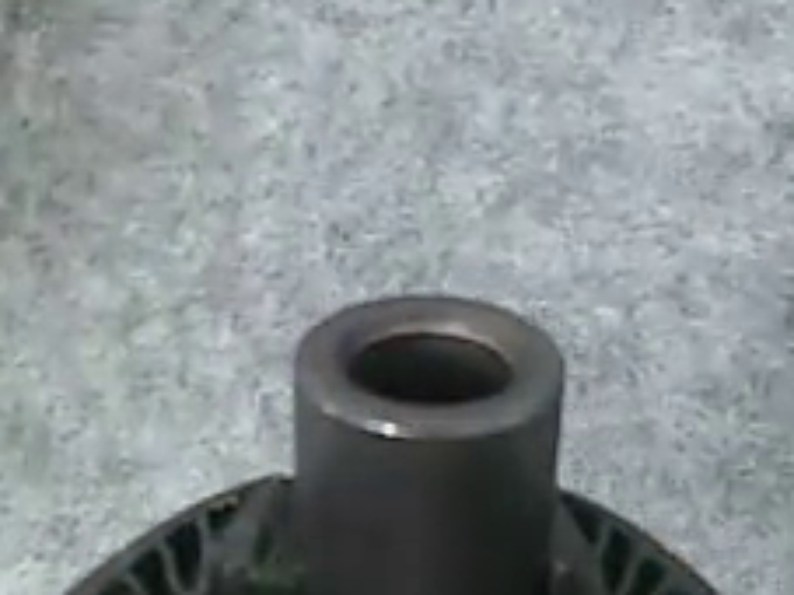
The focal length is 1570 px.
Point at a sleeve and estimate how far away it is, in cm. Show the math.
Pixel: (428, 554)
Edges: (294, 554), (546, 565)
Size in pixels = √((546 − 294)² + (565 − 554)²) = 252 px
Actual size ≈ 1.8 cm
Depth = focal length × actual size / size in pixels = 1570 × 1.8 / 252 = 11.2 cm
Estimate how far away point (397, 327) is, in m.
0.118
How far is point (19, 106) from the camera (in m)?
0.264
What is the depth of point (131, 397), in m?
0.242
